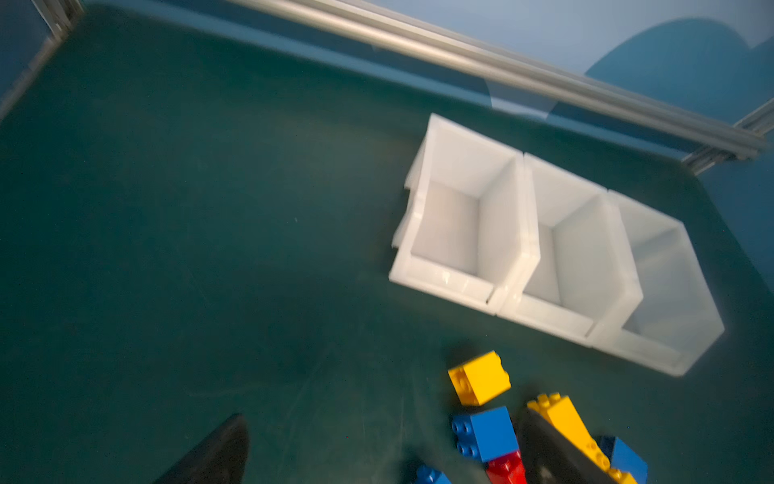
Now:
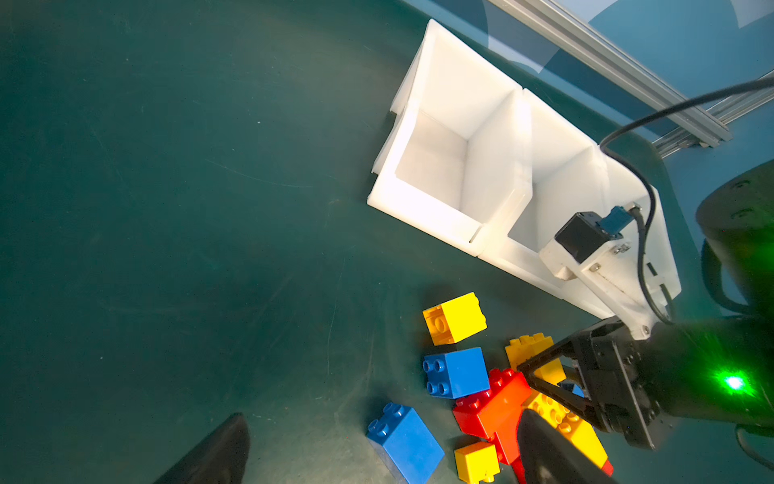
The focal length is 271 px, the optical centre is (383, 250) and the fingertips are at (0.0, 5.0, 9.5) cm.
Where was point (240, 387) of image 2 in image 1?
[291, 456]
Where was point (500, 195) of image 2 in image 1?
[510, 259]
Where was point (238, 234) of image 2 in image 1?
[284, 319]
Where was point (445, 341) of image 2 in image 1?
[471, 402]
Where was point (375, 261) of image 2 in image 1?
[399, 329]
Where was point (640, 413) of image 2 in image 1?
out of view
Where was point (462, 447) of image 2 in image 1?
out of view
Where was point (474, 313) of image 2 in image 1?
[496, 373]
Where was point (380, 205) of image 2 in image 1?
[400, 279]
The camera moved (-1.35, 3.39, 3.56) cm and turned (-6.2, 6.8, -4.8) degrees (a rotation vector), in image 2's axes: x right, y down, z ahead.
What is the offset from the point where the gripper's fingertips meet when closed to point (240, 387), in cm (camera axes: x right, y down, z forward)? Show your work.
In image 1: (291, 456)
Lens distortion: small, but non-square pixels can throw off triangulation
Depth by eye ≈ 17.6 cm
Right of the camera ≈ -9.3 cm
Down from the camera ≈ 8.3 cm
From the fingertips = (right, down, depth) - fingertips = (-9.3, 8.3, 17.6) - (0.0, 5.0, 9.5) = (-9.3, 3.3, 8.1) cm
Between the fingers? no
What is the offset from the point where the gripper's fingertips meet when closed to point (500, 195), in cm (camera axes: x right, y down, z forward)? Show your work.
In image 1: (510, 259)
Lens distortion: small, but non-square pixels can throw off triangulation
Depth by eye ≈ 24.7 cm
Right of the camera ≈ 10.7 cm
Down from the camera ≈ -4.8 cm
From the fingertips = (right, down, depth) - fingertips = (10.7, -4.8, 24.7) - (0.0, 5.0, 9.5) = (10.7, -9.8, 15.2) cm
Between the fingers? no
